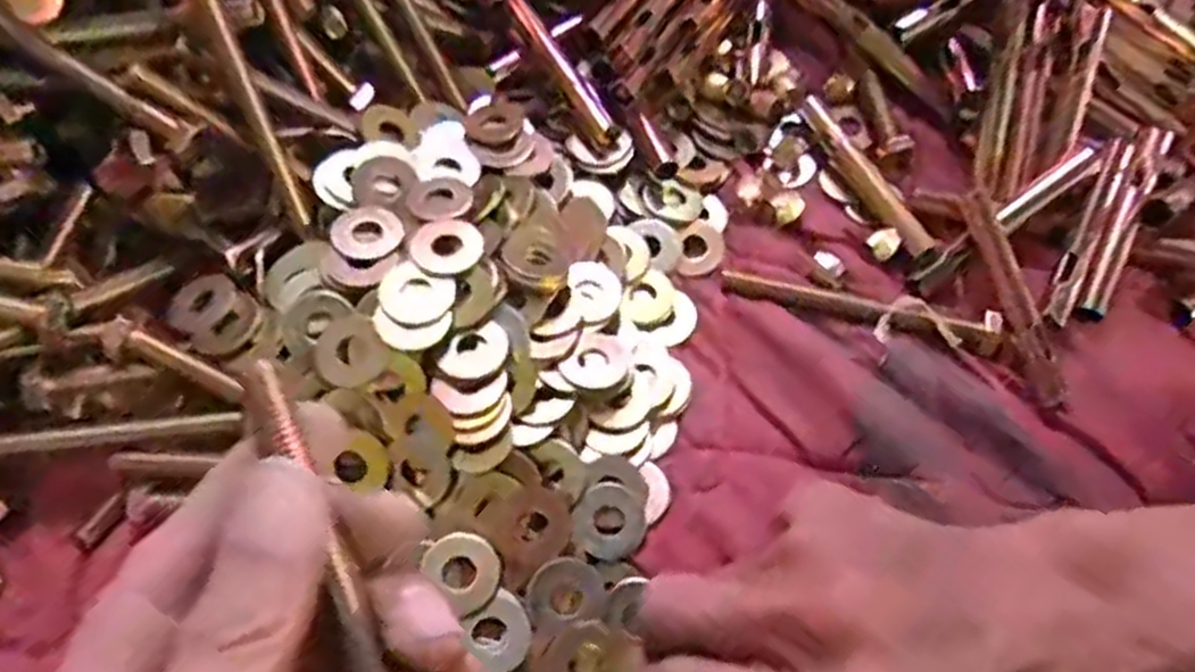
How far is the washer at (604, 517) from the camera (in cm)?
28.7
